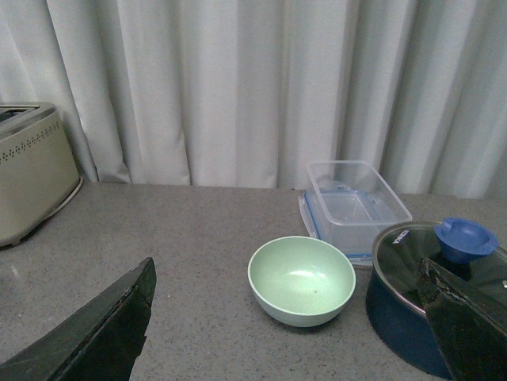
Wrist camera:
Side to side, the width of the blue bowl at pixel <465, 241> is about 5 cm.
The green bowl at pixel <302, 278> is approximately 13 cm in width.
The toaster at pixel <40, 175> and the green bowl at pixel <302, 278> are 48 cm apart.
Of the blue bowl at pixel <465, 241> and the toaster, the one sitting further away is the toaster.
